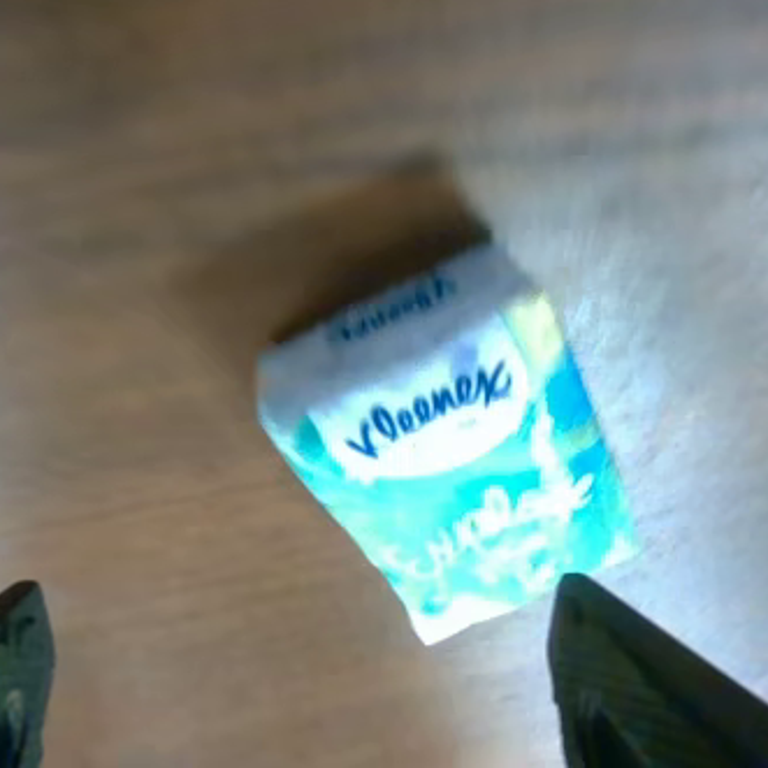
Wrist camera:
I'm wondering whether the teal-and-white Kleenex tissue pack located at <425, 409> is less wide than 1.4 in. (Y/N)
N

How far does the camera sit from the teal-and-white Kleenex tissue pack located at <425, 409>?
5.0 in

